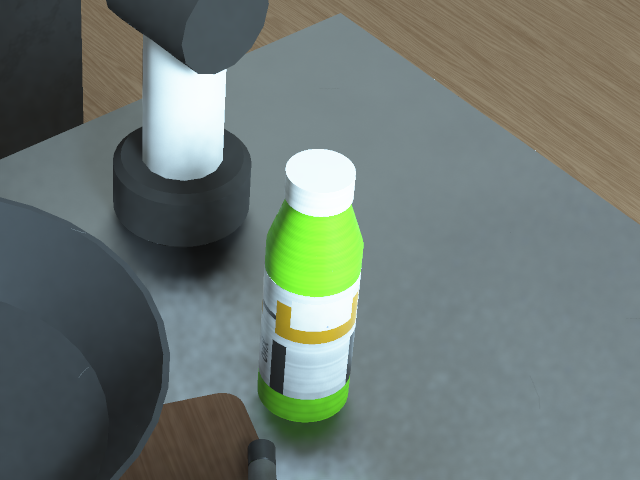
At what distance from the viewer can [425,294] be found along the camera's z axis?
0.958 m

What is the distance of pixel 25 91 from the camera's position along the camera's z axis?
142.0 cm

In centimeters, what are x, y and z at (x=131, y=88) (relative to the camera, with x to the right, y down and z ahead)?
(-22.9, -18.4, 233.3)

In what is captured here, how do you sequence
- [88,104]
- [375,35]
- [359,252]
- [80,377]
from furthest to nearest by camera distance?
[375,35], [88,104], [80,377], [359,252]

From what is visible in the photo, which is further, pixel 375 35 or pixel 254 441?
pixel 375 35

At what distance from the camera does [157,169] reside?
959 mm

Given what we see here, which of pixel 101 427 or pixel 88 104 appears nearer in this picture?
pixel 101 427

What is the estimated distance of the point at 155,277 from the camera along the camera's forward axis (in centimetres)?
95.5

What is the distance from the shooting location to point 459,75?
2.397 meters

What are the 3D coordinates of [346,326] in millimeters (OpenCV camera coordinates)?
(12, 39, 857)

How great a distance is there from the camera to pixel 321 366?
34.00 inches

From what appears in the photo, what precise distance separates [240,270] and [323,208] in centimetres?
16.0

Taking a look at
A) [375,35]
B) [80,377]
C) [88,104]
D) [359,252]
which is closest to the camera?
[359,252]

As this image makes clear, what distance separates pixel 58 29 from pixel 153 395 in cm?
62.5

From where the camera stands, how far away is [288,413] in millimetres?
883

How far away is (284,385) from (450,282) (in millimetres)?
131

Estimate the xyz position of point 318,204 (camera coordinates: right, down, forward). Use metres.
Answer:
(-0.001, -0.015, 0.809)

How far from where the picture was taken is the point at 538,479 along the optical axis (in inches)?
34.18

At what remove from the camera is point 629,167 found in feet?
7.473

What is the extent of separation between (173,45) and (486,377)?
0.216 metres

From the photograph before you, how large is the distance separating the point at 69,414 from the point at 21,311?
0.073 meters

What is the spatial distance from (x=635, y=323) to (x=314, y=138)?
21.0 centimetres

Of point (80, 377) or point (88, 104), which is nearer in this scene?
point (80, 377)
